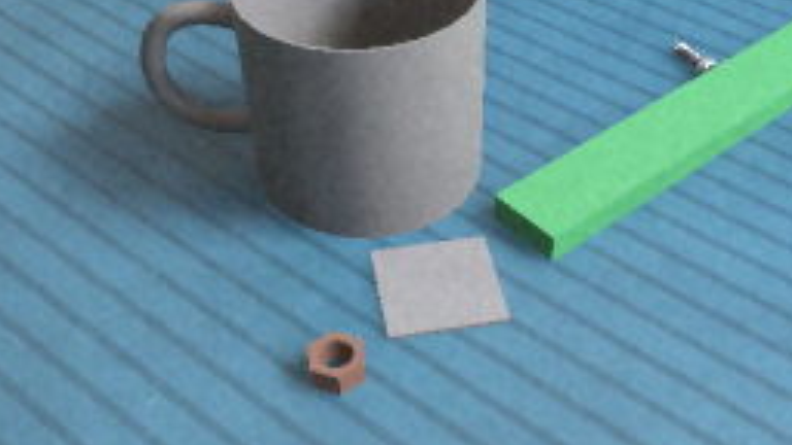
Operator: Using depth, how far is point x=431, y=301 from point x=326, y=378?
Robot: 56 millimetres
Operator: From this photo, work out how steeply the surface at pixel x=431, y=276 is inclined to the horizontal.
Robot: 0 degrees
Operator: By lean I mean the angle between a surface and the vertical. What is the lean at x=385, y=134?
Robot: 0 degrees
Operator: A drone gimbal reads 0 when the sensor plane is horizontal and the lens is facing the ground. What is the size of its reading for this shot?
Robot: 48 degrees
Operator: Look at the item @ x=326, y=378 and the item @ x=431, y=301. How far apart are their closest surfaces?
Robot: 12 millimetres
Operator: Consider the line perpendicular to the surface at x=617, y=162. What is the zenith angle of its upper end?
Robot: 0 degrees
